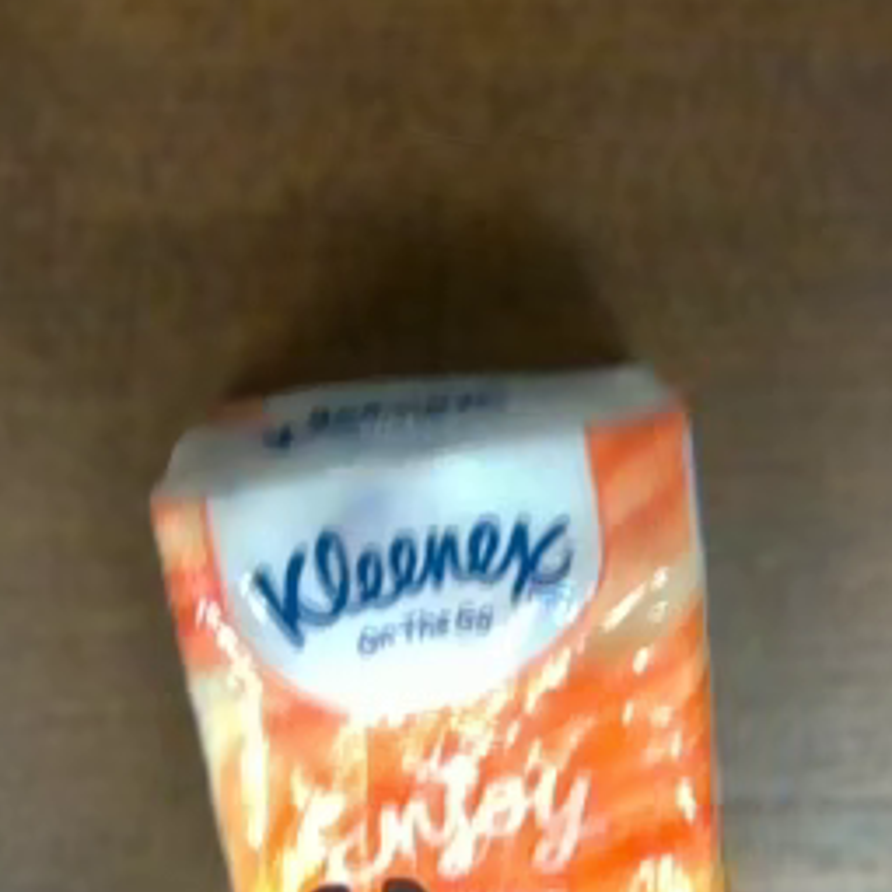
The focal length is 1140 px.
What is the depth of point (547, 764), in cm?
11.5
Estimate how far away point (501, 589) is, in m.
0.108
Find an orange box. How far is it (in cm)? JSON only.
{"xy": [432, 533], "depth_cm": 10.6}
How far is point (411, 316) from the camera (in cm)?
12.8
